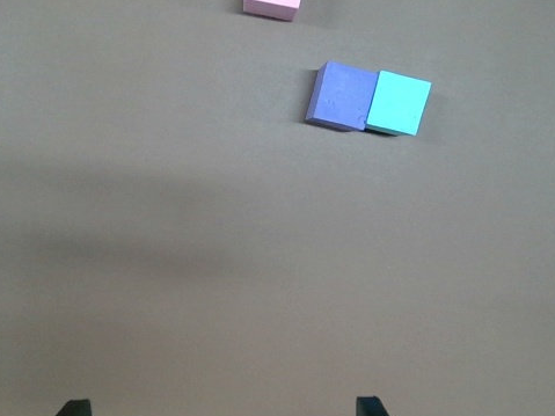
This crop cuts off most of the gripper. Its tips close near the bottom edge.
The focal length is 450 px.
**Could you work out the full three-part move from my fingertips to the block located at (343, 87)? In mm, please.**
110 mm right / 187 mm up / 344 mm forward

